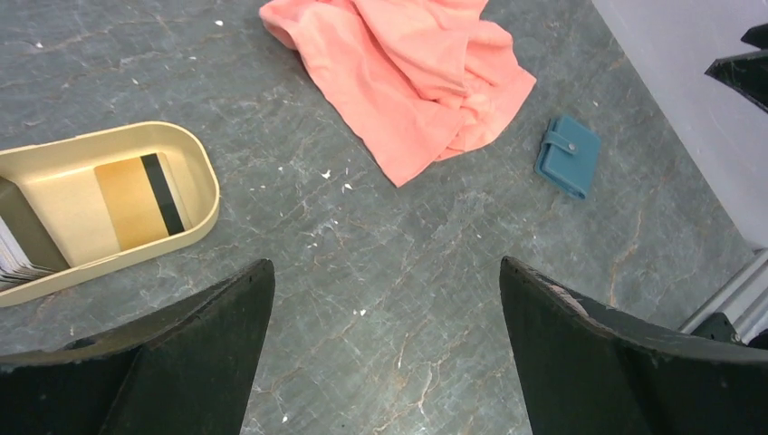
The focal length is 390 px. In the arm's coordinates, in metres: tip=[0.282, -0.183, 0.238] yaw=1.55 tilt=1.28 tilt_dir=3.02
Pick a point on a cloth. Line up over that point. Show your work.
Cloth: pixel (422, 81)
Where the gripper would land: (303, 329)
Error right in the picture ≈ 0.104 m
Error up in the picture ≈ 0.264 m
Picture right, in the arm's axes = (cos(yaw), sin(yaw)) = (cos(1.55), sin(1.55)) = (0.021, 1.000)
Picture up, in the arm's axes = (-sin(yaw), cos(yaw)) = (-1.000, 0.021)
Move = error right × picture right + error up × picture up = 0.104 × (0.021, 1.000) + 0.264 × (-1.000, 0.021) = (-0.262, 0.110) m
Target = tip + move = (0.282, -0.183) + (-0.262, 0.110) = (0.020, -0.073) m
Distance to move = √((-0.262)² + 0.110²) = 0.284 m
Lined up before the move (within 0.02 m)? 0.284 ≥ 0.02, so no
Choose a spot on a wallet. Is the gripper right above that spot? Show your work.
Wallet: pixel (566, 162)
Where the gripper would land: (303, 329)
Error right in the picture ≈ 0.319 m
Error up in the picture ≈ 0.218 m
Picture right, in the arm's axes = (cos(yaw), sin(yaw)) = (cos(1.55), sin(1.55)) = (0.021, 1.000)
Picture up, in the arm's axes = (-sin(yaw), cos(yaw)) = (-1.000, 0.021)
Move = error right × picture right + error up × picture up = 0.319 × (0.021, 1.000) + 0.218 × (-1.000, 0.021) = (-0.211, 0.324) m
Target = tip + move = (0.282, -0.183) + (-0.211, 0.324) = (0.071, 0.141) m
Distance to move = √((-0.211)² + 0.324²) = 0.387 m
Lined up (within 0.02 m)? 0.387 ≥ 0.02, so no
